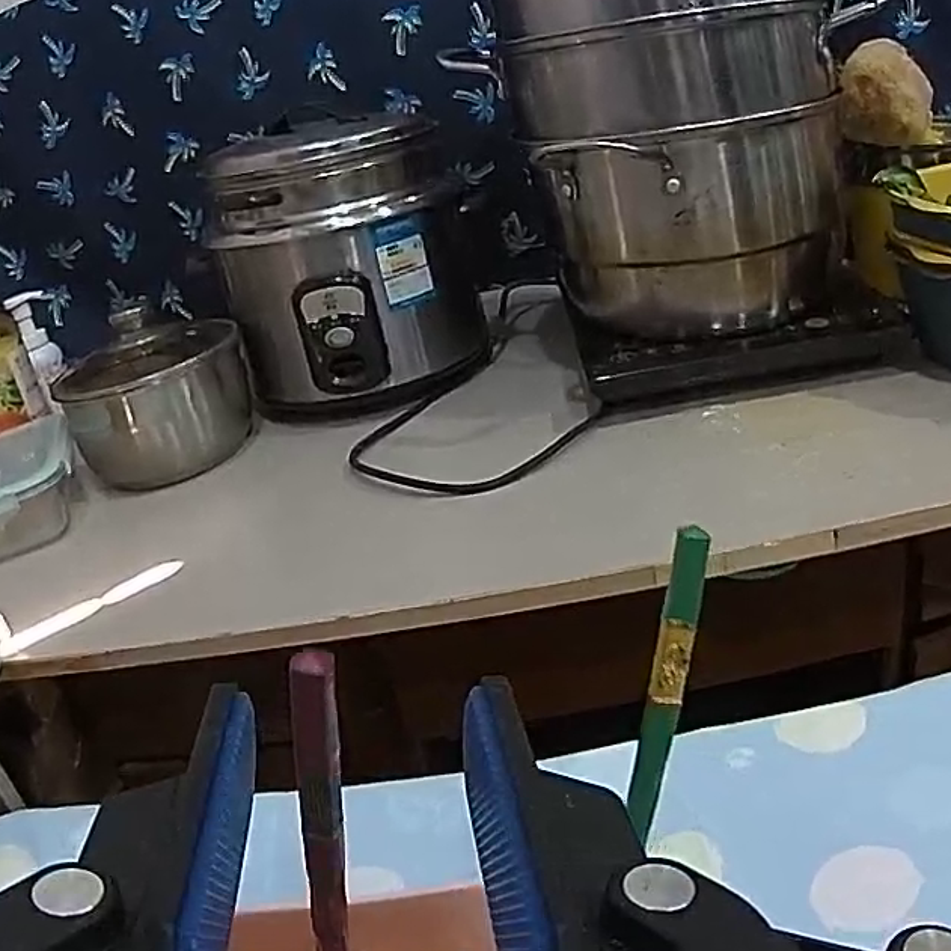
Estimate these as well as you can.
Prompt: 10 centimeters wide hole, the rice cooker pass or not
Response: no

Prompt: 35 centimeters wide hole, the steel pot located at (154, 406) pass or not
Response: yes

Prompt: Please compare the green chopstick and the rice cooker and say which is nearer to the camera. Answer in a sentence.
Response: The green chopstick is nearer.

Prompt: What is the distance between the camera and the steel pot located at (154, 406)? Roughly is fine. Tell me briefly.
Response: 82 centimeters from the camera.

